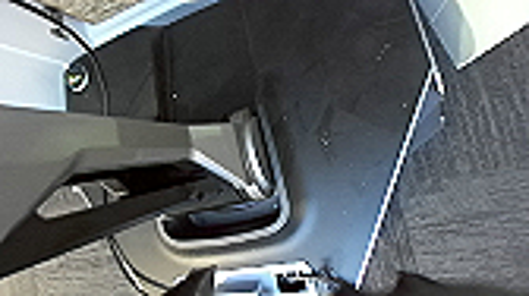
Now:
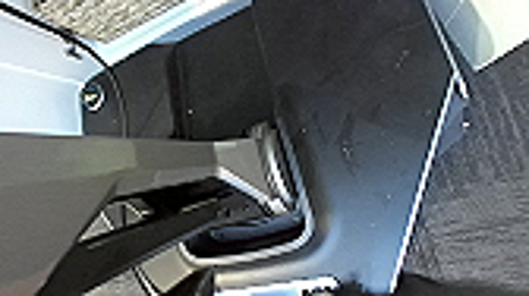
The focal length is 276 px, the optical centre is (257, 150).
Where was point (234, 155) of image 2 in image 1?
[210, 139]
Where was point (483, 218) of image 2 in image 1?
[457, 212]
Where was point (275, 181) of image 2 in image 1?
[253, 168]
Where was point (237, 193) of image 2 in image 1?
[213, 177]
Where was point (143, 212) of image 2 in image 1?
[120, 193]
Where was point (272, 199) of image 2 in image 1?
[248, 185]
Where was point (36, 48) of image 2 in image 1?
[19, 26]
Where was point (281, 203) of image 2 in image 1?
[259, 190]
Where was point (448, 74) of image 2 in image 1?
[426, 68]
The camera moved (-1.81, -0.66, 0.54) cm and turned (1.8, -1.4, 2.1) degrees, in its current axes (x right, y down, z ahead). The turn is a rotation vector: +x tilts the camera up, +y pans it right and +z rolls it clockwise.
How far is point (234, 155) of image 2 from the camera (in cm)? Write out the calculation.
Same point in image 1: (210, 139)
Lens distortion: small
Corrected for the turn = (210, 139) rotated by (-1.8, 1.4, -2.1) degrees = (217, 149)
Parallax in x = 217 - 234 = -17 px
Pixels from centre = 217 - 257 = -40 px
Depth = (focal length × move right - pixels from centre × move ahead) / parallax = (276 × (-1.81) - (-40) × 0.54) / (-17) = (-499.56 - (-21.6)) / (-17) = -477.96 / (-17) = 28.1 cm
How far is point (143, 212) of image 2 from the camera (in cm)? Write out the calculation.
Same point in image 1: (120, 193)
Lens distortion: small
Corrected for the turn = (120, 193) rotated by (-1.8, 1.4, -2.1) degrees = (129, 206)
Parallax in x = 129 - 143 = -14 px
Pixels from centre = 129 - 257 = -128 px
Depth = (focal length × move right - pixels from centre × move ahead) / parallax = (276 × (-1.81) - (-128) × 0.54) / (-14) = (-499.56 - (-69.12)) / (-14) = -430.44 / (-14) = 30.7 cm
